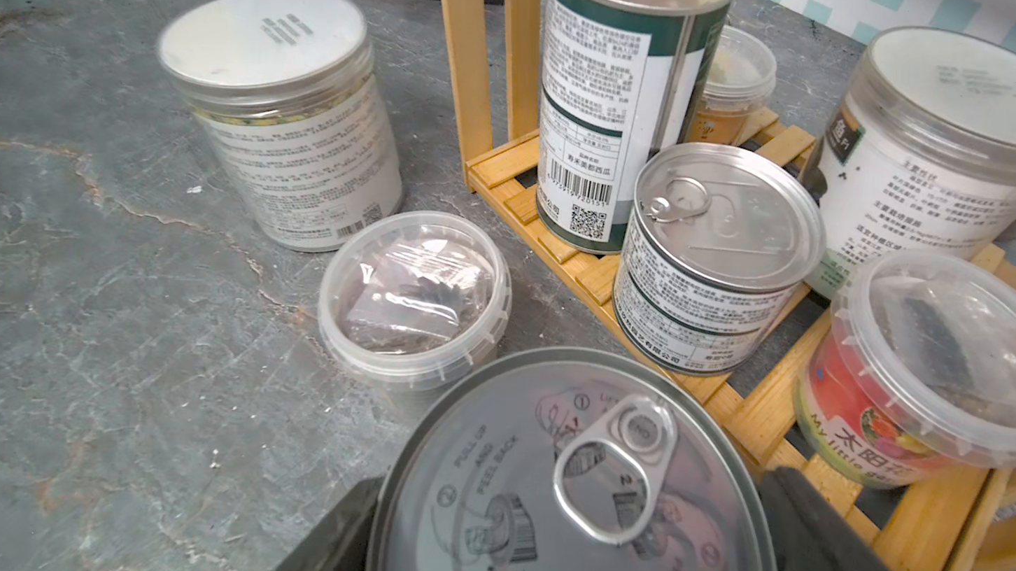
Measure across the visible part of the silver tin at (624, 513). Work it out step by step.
True size ≈ 6.9 cm
Endpoints: (376, 513), (763, 513)
Size in the image = 763 - 376 = 387 px
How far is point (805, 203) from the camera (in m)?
0.194
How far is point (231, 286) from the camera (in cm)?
24.4
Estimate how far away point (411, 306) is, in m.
0.176
